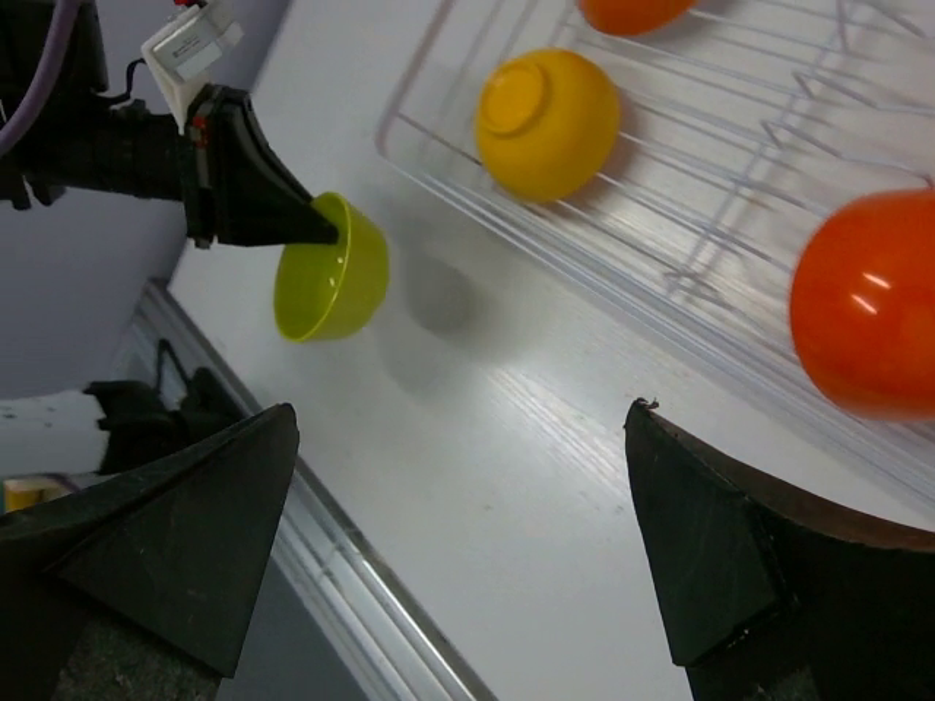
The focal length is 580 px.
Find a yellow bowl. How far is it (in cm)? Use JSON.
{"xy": [548, 120], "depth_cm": 37.8}
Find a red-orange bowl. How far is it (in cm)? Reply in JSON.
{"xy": [869, 300], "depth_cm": 23.8}
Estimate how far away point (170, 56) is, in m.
0.330
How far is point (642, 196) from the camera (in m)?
0.409
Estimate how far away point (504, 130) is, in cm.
39.1
